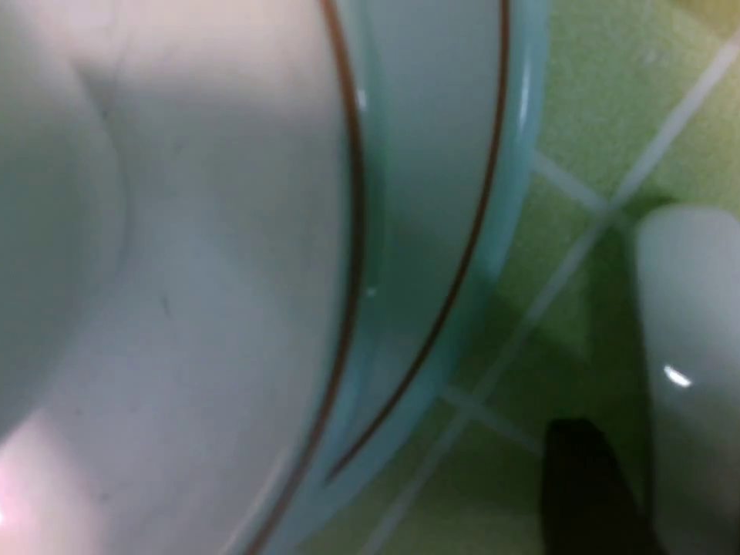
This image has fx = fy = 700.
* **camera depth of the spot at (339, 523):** 0.13 m.
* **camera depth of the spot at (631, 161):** 0.11 m.
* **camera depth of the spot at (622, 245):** 0.11 m.
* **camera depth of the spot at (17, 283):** 0.11 m.
